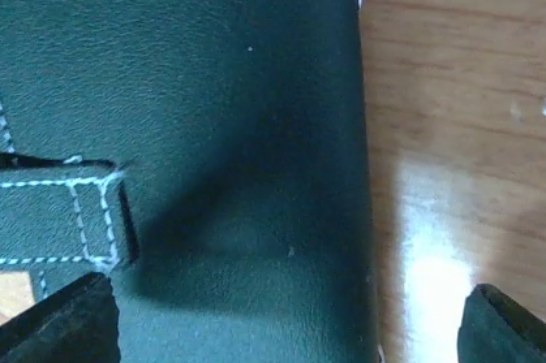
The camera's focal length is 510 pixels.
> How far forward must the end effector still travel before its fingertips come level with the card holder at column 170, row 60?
About 0.5 in along the axis.
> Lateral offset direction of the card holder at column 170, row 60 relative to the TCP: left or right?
I'm going with left.
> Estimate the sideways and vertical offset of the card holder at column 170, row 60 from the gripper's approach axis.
Shift 0.9 in to the left and 1.7 in up.
